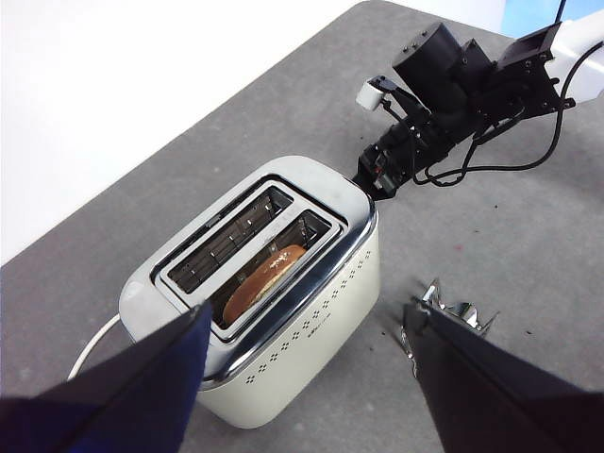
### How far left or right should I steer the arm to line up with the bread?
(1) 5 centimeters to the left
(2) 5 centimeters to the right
1

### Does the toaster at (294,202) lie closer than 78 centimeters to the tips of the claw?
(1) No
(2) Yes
2

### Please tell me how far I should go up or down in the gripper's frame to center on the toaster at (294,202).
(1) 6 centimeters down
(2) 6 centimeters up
1

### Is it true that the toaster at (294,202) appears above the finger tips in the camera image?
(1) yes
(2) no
1

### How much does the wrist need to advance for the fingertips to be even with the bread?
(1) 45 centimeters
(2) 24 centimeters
2

